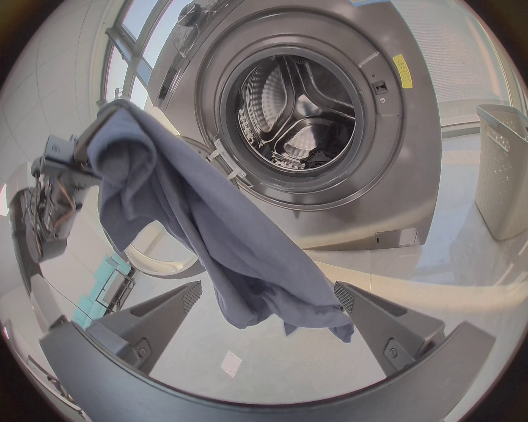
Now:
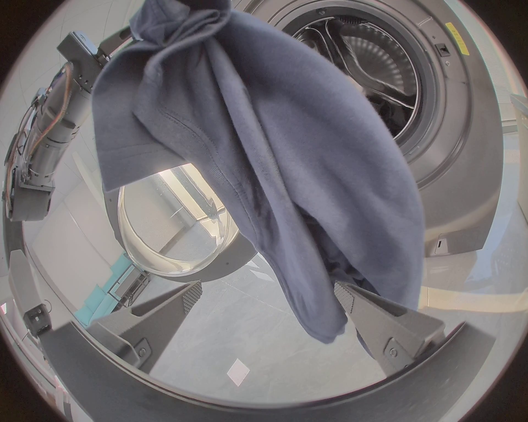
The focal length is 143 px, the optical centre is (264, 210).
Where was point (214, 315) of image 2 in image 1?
[201, 307]
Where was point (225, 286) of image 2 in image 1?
[208, 281]
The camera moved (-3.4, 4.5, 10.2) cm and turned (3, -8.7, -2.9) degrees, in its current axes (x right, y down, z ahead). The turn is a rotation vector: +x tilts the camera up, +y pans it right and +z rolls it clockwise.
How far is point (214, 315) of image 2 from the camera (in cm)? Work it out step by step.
Same point in image 1: (201, 307)
Lens distortion: too large to triangulate
Estimated depth ≈ 56.9 cm
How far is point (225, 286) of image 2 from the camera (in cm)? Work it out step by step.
Same point in image 1: (208, 281)
Lens distortion: too large to triangulate
Estimated depth ≈ 70.7 cm
